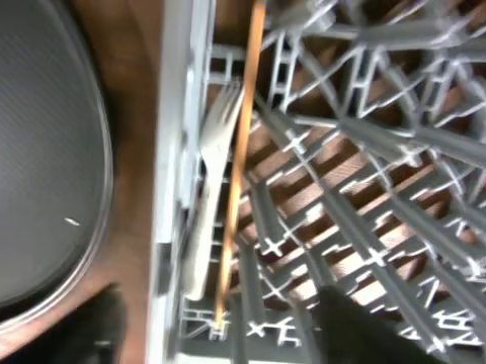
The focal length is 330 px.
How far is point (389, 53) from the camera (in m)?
0.21
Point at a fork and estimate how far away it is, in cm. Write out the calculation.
Location: (214, 172)
Edges: (186, 297), (227, 82)
Span in the image = sqrt((227 - 186)**2 + (297 - 82)**2) = 219 px
Actual span ~ 16.0 cm
Distance from the camera = focal length * actual span / span in the image = 330 * 16.0 / 219 = 24.1 cm
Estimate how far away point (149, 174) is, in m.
0.25
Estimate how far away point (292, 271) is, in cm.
25.9
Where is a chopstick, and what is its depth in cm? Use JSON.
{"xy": [238, 151], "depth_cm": 21.9}
